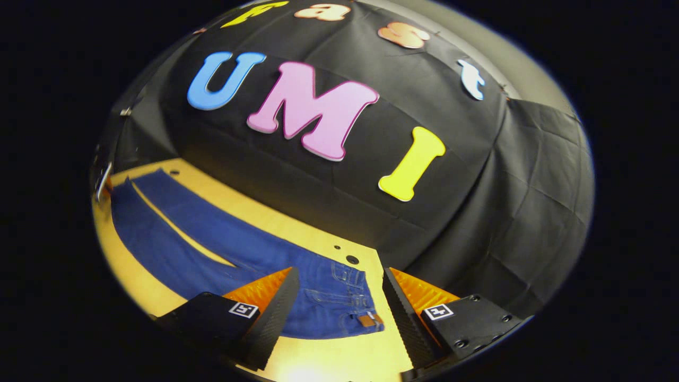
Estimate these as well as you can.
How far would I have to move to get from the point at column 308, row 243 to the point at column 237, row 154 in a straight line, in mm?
450 mm.
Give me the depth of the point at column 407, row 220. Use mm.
715 mm.
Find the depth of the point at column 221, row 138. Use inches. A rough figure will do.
19 in.
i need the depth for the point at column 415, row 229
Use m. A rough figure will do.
0.75 m.
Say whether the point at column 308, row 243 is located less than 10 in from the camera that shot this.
No.
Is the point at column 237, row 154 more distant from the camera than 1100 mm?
No.
